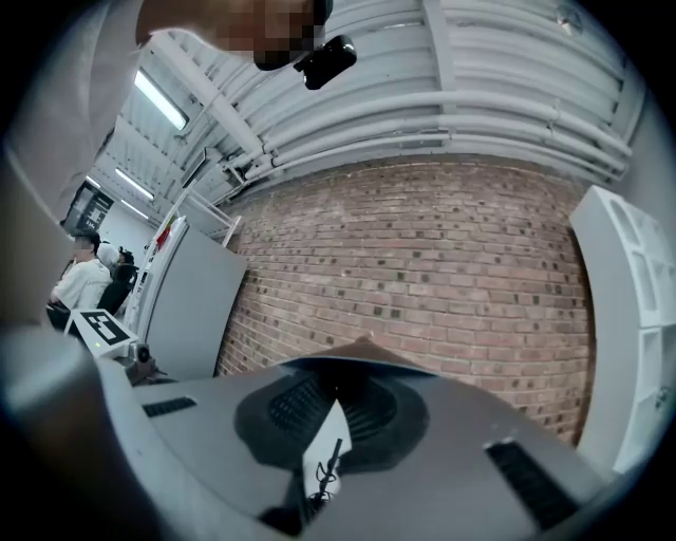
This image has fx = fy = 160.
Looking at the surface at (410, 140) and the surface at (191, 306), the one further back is the surface at (410, 140).
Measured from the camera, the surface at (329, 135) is 108.9 centimetres away.
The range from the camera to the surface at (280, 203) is 143.0 centimetres.
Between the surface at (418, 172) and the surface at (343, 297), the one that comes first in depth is the surface at (343, 297).
